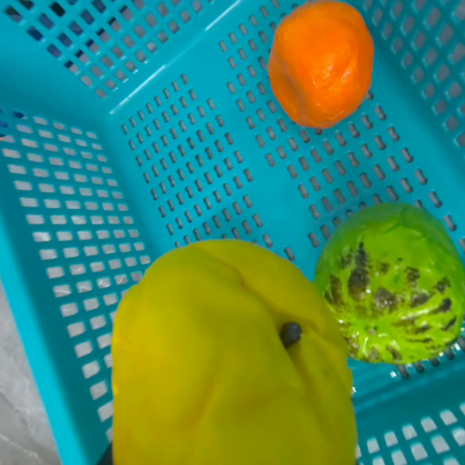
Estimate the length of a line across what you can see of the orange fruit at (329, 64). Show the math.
Actual size ≈ 5.5 cm
Opposite edges: (269, 59), (372, 68)
Size in pixels = √((372 − 269)² + (68 − 59)²) = 103 px
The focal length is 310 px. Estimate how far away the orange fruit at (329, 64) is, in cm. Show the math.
Depth = focal length × actual size ÷ size in pixels = 310 × 5.5 ÷ 103 = 16.6 cm
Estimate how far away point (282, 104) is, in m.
0.193
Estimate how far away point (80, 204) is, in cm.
20.6
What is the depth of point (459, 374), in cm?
17.9
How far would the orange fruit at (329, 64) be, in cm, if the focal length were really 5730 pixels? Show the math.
Depth = focal length × actual size ÷ size in pixels = 5730 × 5.5 ÷ 103 = 306.0 cm
